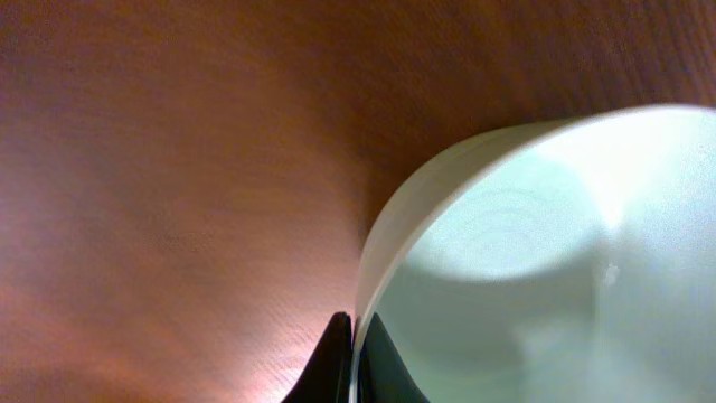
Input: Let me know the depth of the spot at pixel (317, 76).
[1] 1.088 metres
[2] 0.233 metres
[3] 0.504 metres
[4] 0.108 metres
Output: 4
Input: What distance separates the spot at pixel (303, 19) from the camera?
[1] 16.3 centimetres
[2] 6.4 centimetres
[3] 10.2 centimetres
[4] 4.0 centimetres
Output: 3
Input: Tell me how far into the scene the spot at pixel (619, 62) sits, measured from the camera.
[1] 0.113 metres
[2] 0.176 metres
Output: 1
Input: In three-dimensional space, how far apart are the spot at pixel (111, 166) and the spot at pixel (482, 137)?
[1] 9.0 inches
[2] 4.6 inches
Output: 2
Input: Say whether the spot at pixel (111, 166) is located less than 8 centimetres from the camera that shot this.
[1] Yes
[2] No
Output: 2
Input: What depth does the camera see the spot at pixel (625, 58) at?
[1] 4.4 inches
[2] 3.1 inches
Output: 1
